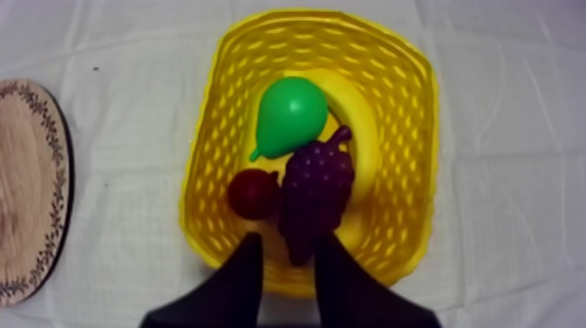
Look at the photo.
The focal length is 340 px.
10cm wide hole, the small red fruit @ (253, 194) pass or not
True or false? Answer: true
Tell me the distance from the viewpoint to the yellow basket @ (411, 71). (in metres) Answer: Approximately 0.279m.
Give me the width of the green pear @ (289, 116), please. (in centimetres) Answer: About 6.1cm, judging by the image.
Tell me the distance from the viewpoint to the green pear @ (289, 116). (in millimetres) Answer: Estimated at 289mm.
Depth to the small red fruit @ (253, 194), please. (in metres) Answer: Maybe 0.286m.
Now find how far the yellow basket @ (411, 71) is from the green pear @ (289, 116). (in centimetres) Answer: The distance is about 11.4cm.
